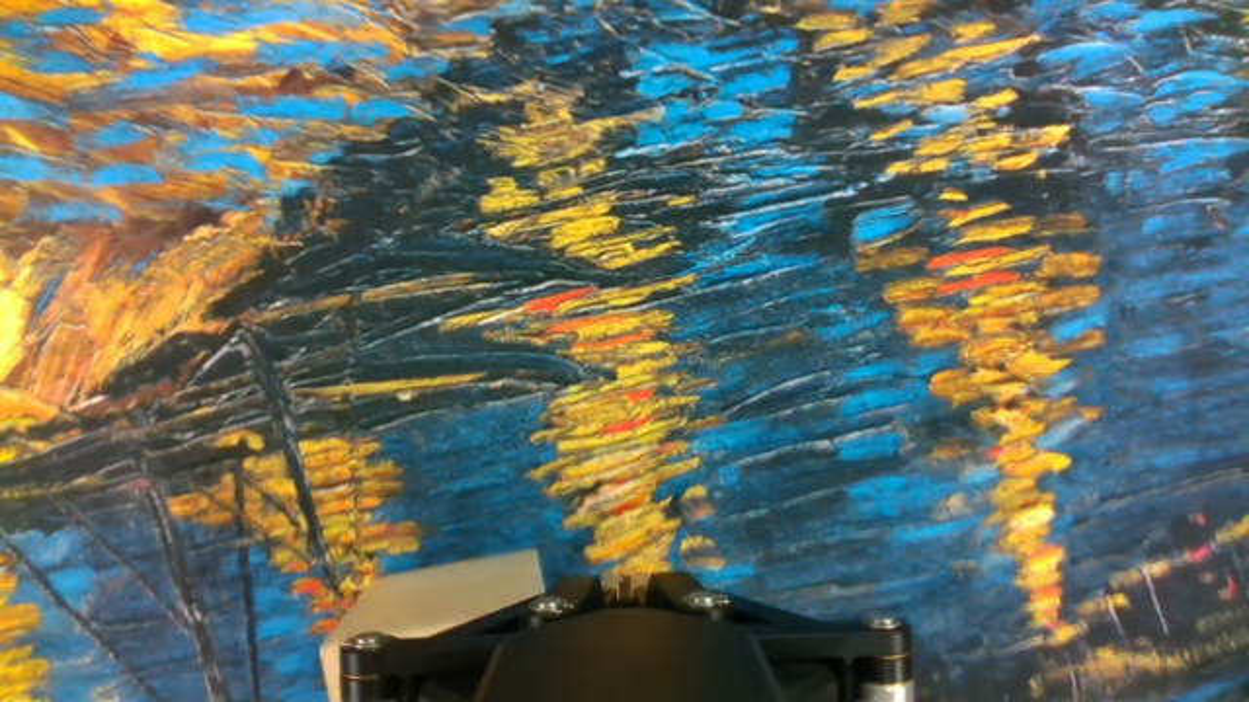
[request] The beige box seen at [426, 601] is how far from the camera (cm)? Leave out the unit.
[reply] 28.8
